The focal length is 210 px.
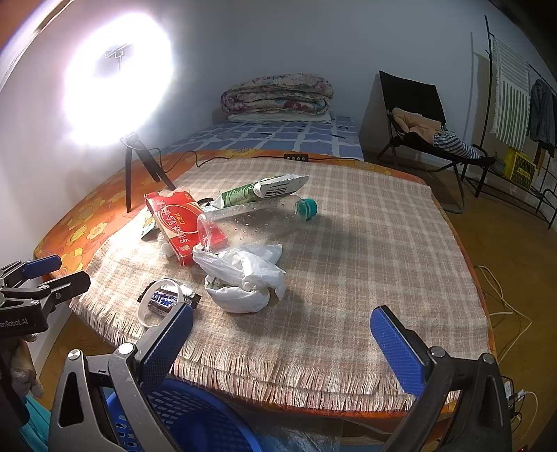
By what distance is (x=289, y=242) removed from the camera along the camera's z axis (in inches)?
12.58

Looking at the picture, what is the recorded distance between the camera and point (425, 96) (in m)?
1.096

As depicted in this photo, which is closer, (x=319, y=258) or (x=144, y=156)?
(x=319, y=258)

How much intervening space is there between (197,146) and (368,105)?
4.710 ft

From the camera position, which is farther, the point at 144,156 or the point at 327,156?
the point at 327,156

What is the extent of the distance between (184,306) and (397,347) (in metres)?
0.100

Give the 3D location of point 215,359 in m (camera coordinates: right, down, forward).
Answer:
(-0.068, 0.123, 0.193)

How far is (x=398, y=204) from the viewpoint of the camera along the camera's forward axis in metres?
0.409

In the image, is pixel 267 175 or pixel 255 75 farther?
pixel 255 75

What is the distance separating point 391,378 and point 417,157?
78.24 inches

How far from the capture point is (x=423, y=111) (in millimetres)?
1102

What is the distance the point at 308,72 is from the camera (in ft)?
4.339

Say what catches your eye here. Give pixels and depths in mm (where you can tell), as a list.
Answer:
- clothes rack [490,69]
- chair [413,97]: 1120 mm
- plastic bag [244,278]: 211 mm

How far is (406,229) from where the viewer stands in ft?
1.134

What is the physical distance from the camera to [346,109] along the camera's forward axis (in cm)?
149.0

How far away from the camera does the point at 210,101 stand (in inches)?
48.72

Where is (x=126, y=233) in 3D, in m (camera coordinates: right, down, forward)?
(-0.305, -0.017, 0.346)

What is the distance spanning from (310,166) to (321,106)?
92.5 centimetres
